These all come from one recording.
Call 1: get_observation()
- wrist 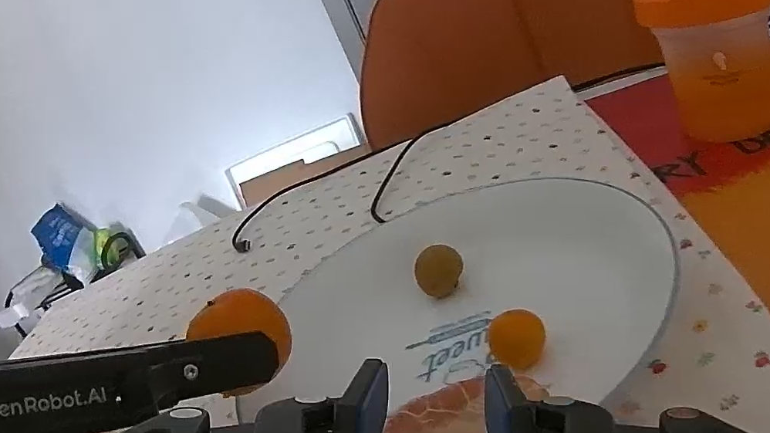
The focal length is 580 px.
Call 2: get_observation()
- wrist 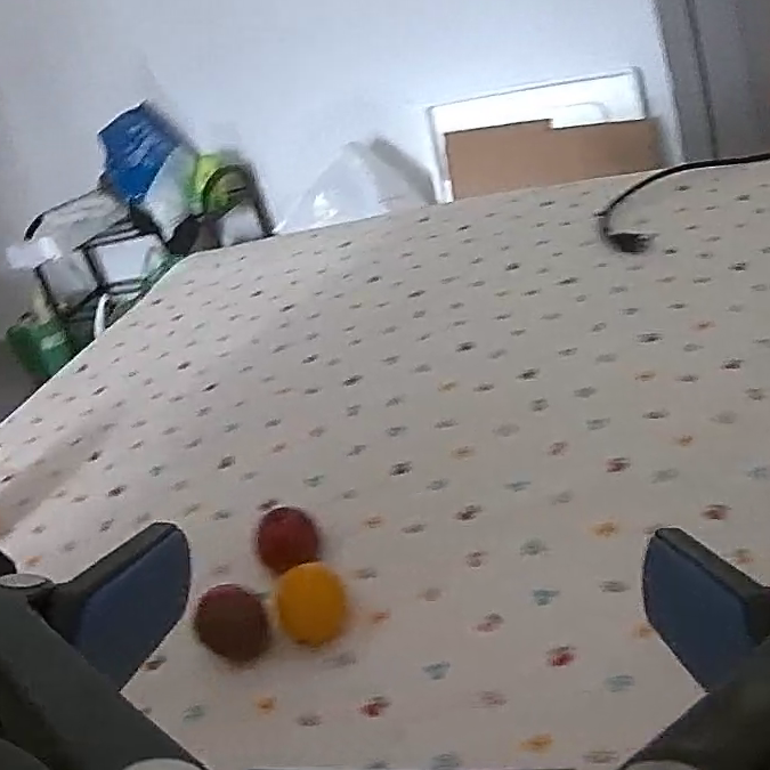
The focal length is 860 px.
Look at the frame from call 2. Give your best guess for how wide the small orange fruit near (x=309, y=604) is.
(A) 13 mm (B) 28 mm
B
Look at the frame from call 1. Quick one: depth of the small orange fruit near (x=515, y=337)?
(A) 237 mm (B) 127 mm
A
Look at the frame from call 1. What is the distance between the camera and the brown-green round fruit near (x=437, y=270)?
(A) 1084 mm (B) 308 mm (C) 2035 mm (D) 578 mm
B
